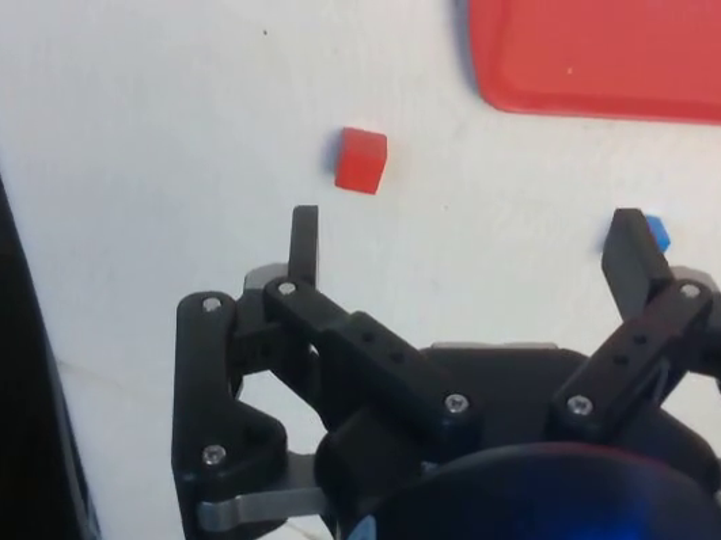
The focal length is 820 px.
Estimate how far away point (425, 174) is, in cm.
56.2
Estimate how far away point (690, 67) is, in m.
0.507
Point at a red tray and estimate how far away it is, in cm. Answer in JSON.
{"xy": [627, 53], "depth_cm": 50.1}
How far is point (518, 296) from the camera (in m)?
0.636
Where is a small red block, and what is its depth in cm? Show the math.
Pixel: (360, 160)
Edge pixels: (356, 190), (367, 131)
Span in pixels = √((367 − 356)² + (190 − 131)²) = 60 px
Real span ≈ 3.8 cm
Depth = focal length × real span / span in pixels = 820 × 3.8 / 60 = 51.9 cm
